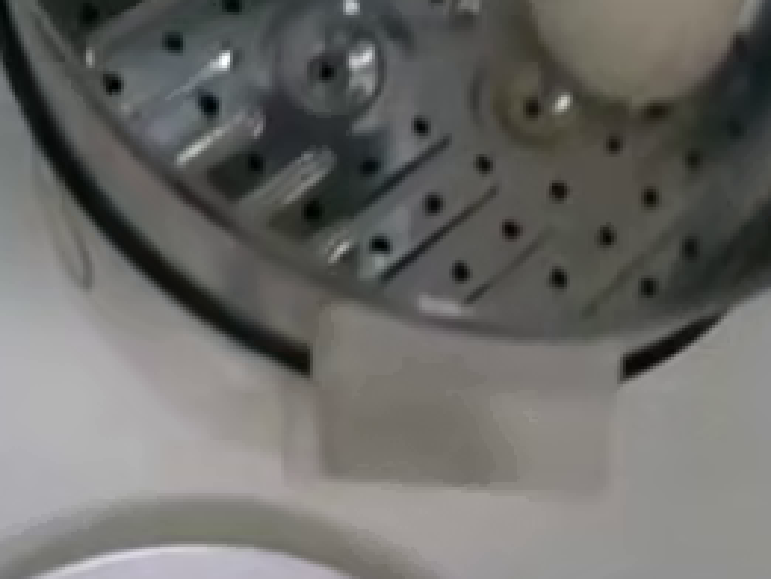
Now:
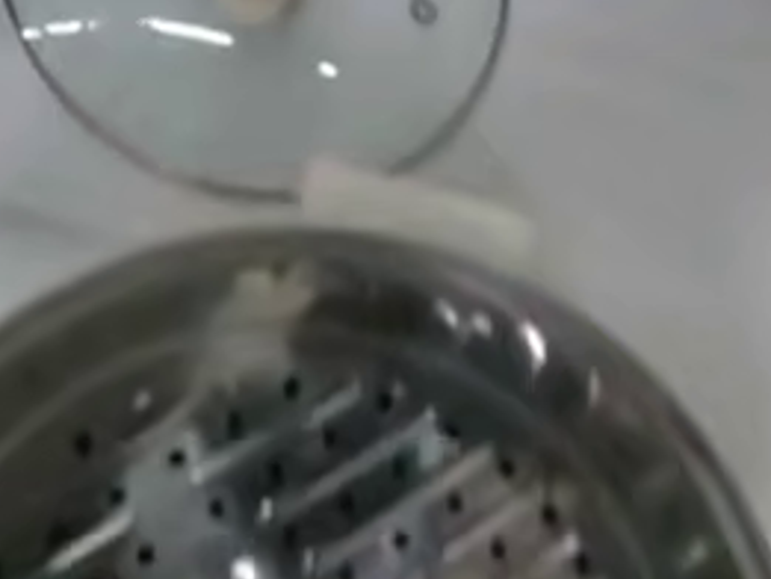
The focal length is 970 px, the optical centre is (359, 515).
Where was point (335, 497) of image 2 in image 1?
out of view
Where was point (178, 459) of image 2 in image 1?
out of view
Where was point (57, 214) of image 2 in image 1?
out of view
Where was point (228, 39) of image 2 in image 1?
out of view
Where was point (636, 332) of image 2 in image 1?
out of view
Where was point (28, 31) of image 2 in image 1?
out of view
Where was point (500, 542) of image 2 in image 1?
out of view
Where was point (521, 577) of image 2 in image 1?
out of view
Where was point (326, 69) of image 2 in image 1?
out of view
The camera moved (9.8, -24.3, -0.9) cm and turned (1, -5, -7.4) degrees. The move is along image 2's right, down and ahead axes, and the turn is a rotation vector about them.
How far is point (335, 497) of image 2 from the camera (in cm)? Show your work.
Same point in image 1: out of view, so can't triangulate
Depth by eye ≈ 34.9 cm
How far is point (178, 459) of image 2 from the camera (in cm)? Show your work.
Same point in image 1: out of view, so can't triangulate
Depth by eye ≈ 34.5 cm
